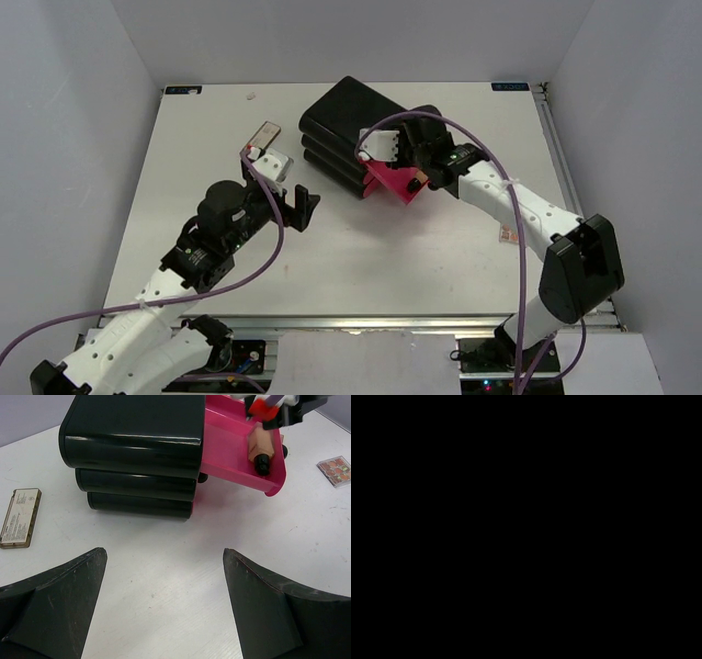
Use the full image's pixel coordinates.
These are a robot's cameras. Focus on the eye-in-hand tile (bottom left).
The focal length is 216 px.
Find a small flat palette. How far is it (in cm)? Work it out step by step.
Position in the image: (335, 471)
Edges: (328, 459), (348, 483)
Span in pixels = √((348 - 328)² + (483 - 459)²) = 31 px
Real span ≈ 7.2 cm
Distance from the camera = focal length × real span / span in pixels = 216 × 7.2 / 31 = 50.2 cm
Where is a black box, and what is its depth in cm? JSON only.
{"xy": [132, 428], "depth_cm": 28.3}
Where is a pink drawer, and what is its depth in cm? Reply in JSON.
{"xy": [230, 450], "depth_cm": 36.4}
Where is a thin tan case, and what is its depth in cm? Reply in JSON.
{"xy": [21, 518], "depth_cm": 41.3}
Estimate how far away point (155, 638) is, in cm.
33.6
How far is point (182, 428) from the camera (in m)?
0.284
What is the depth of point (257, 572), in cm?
9.7
